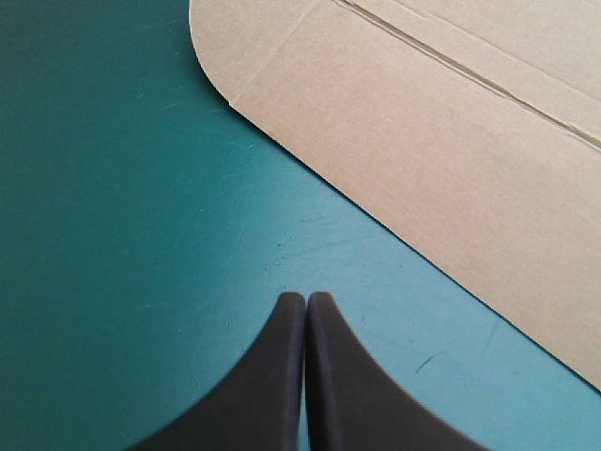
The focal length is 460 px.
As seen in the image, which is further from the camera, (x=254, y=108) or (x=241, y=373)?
(x=254, y=108)

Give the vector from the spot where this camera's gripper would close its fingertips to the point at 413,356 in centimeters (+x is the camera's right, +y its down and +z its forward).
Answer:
(5.4, 4.2, 10.4)

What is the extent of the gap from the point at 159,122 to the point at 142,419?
0.176m

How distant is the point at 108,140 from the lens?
0.979 ft

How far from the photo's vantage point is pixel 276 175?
0.916ft

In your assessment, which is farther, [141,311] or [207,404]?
[141,311]

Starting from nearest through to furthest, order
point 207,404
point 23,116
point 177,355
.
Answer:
point 207,404 → point 177,355 → point 23,116

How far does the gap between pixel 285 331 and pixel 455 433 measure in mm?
40

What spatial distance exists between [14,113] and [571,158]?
34.8 cm

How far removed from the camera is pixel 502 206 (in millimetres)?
256

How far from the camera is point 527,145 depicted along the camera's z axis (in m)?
0.268

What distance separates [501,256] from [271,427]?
21.2 cm

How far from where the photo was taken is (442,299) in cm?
23.8

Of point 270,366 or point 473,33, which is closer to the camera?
point 270,366

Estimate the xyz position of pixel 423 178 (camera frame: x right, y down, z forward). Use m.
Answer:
(0.071, -0.014, 0.268)

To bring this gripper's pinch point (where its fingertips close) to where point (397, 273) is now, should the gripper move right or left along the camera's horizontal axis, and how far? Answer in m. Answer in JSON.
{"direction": "right", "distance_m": 0.051}

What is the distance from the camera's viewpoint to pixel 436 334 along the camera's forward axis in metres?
0.230

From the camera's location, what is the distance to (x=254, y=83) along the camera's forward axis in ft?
1.007

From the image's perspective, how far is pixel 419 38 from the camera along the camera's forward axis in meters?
0.297

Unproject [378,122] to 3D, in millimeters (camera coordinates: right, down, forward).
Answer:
(49, -50, 285)

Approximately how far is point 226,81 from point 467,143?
158 millimetres

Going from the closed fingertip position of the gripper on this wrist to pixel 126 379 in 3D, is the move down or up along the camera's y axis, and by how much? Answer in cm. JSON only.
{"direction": "down", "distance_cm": 5.4}

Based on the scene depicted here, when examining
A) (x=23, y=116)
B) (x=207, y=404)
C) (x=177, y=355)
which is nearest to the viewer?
(x=207, y=404)

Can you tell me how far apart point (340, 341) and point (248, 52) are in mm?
261

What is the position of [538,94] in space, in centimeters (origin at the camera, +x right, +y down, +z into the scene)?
(13.7, -6.3, 26.9)

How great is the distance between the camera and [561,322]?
228 mm

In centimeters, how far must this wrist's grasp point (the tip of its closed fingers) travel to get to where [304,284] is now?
12.4
